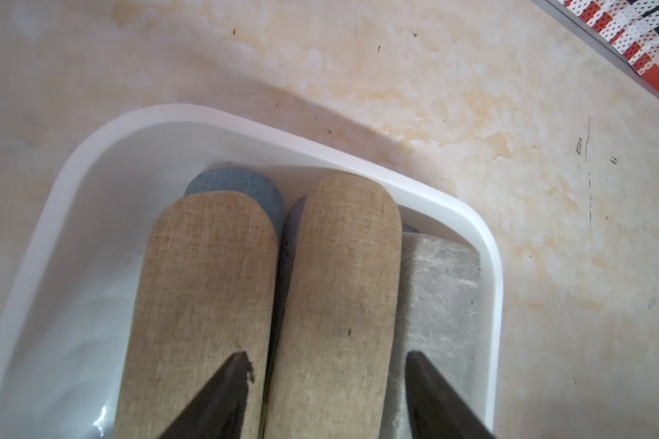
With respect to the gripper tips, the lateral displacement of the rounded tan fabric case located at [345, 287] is 1.1cm right.
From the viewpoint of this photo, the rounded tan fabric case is 13.5cm away.
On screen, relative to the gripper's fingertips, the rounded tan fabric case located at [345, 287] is higher.
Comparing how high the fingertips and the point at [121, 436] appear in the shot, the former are higher.
